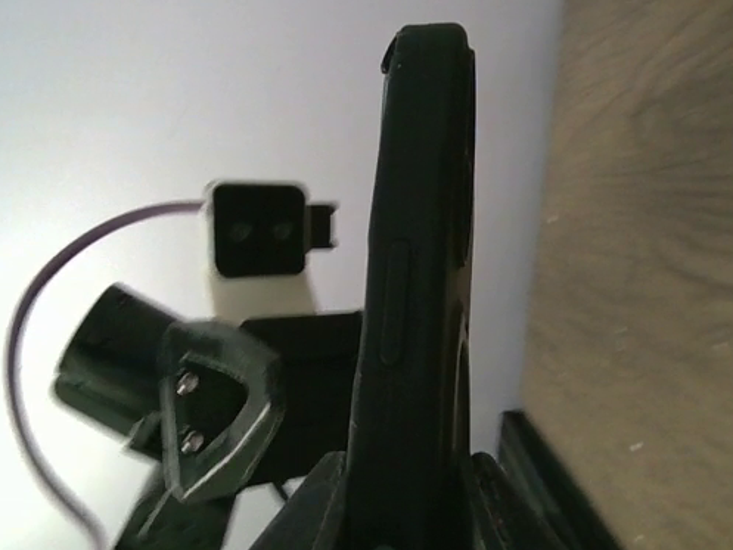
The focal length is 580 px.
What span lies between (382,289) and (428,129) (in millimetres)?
27

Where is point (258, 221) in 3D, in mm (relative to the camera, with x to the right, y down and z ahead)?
(-46, -23, 253)

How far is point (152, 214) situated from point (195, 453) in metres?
0.524

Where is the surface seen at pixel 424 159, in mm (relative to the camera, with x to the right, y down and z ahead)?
(9, -17, 86)

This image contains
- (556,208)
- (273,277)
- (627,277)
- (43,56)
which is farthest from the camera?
(43,56)

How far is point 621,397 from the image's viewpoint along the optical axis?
1.256ft

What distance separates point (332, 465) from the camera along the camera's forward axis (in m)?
0.085

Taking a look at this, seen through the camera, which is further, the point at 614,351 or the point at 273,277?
the point at 614,351

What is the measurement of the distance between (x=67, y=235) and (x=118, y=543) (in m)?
0.441

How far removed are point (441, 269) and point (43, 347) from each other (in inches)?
29.54

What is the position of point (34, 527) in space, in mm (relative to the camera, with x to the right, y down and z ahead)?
(-419, 319, 742)

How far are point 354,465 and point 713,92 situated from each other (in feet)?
1.041

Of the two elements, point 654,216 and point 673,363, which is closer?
point 673,363

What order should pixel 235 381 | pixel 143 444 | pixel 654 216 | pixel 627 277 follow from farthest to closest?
pixel 627 277
pixel 654 216
pixel 143 444
pixel 235 381

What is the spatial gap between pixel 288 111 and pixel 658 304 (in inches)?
18.27

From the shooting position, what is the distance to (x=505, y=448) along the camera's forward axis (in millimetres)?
680

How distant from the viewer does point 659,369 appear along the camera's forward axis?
33.4cm

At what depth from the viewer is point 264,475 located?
230mm

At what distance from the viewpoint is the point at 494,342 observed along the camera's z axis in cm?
69.7

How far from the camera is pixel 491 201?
673 millimetres

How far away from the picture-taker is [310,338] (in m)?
0.250

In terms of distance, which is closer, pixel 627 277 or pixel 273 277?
pixel 273 277

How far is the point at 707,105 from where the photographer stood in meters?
0.302
